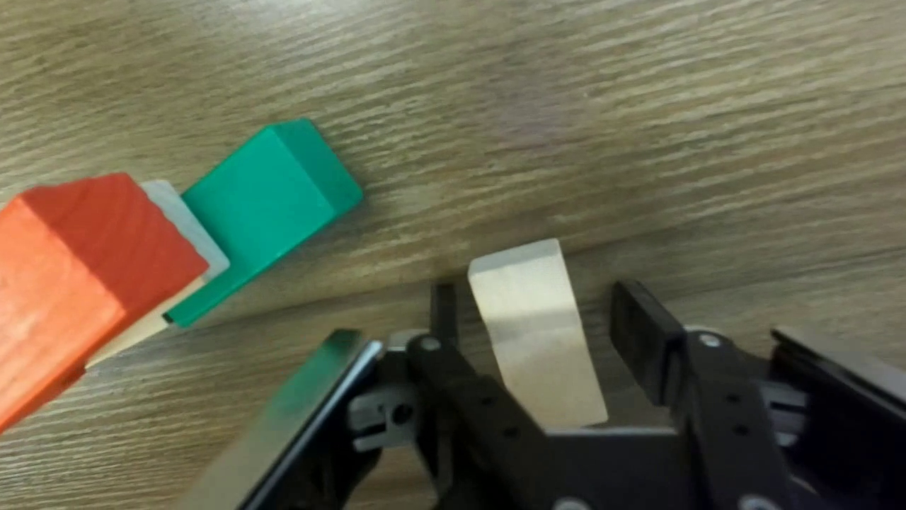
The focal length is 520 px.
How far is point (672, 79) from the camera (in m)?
0.147
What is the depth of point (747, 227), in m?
0.158
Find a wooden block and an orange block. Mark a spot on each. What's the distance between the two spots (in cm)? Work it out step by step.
Wooden block: pixel (541, 332), depth ≈ 15.9 cm
Orange block: pixel (107, 249), depth ≈ 10.4 cm
Offset in the image plane ≈ 9.9 cm
Depth offset = 15.9 − 10.4 = 5.5 cm
Total distance = √(offset in the image plane² + depth offset²) = √(9.9² + 5.5²) = 11.3 cm
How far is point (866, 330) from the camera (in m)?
0.165
